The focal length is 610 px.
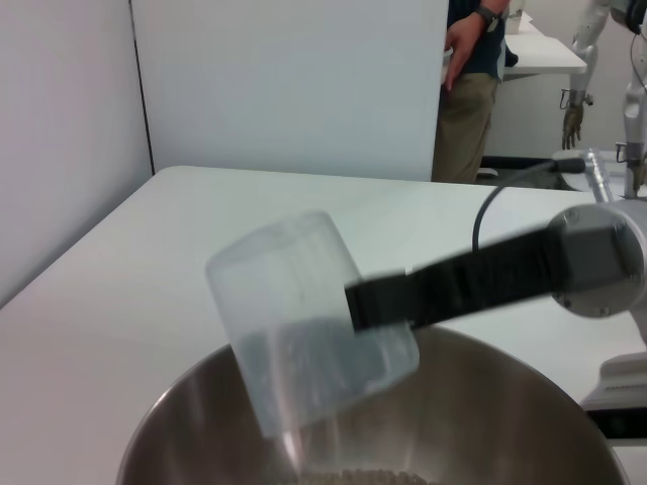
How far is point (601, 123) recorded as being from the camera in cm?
233.3

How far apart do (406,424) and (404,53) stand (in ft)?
1.652

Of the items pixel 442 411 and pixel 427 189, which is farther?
pixel 427 189

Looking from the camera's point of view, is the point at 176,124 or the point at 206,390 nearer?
the point at 206,390

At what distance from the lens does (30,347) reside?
49.4 centimetres

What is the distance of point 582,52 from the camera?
6.754 feet

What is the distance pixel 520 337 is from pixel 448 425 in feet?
0.566

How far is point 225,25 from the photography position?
757 mm

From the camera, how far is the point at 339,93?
773mm

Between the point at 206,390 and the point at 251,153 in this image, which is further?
the point at 251,153

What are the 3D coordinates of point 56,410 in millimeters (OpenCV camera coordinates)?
(-180, 115, 431)

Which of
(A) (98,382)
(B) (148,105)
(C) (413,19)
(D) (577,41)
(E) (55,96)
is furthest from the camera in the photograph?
(D) (577,41)

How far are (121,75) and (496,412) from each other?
0.619 m

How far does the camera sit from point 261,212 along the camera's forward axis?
2.315 ft

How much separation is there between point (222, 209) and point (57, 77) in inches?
8.57

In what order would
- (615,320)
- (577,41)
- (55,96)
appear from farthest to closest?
1. (577,41)
2. (55,96)
3. (615,320)

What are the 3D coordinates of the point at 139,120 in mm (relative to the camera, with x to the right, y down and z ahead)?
(-234, -164, 815)

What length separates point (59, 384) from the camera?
0.455 meters

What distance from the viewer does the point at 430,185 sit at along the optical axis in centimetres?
77.0

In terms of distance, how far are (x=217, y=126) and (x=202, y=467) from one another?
0.579 m

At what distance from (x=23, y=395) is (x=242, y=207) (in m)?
0.337

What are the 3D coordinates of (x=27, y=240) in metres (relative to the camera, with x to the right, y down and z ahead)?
(-0.274, -0.004, 0.591)

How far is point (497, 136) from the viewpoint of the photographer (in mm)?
2389
